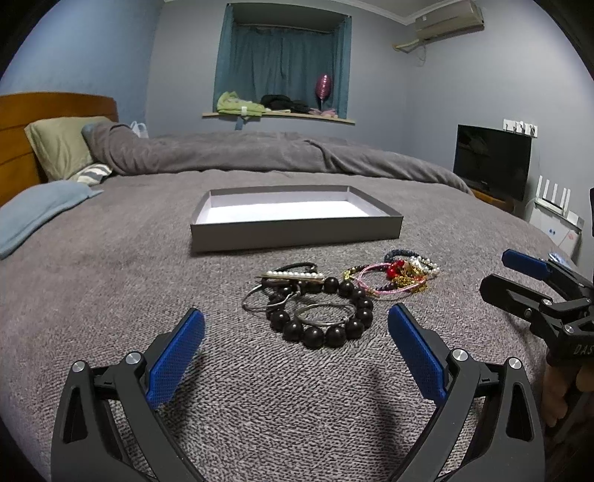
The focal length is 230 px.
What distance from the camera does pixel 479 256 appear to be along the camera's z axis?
264 mm

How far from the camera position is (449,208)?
515 mm

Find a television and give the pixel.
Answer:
[493,161]

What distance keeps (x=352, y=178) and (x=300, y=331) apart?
27.87 inches

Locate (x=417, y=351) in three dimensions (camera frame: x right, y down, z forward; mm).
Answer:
(49, 44, 77)

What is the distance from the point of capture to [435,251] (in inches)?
10.99

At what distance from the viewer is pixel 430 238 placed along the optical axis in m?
0.320

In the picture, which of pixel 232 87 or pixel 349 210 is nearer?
pixel 349 210

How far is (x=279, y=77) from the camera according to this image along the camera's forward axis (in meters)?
2.354

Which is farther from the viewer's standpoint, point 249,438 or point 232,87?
point 232,87

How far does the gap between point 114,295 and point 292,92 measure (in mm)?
3070

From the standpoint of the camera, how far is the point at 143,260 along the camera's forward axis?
0.772 ft

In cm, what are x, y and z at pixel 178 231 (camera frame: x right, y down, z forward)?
(-18.0, -2.1, 31.3)

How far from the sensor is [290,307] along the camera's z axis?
0.613 ft

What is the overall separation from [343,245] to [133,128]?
2159mm

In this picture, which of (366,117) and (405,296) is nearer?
(405,296)

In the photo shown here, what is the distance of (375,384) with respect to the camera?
111mm

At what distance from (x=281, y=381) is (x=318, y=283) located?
0.332 ft
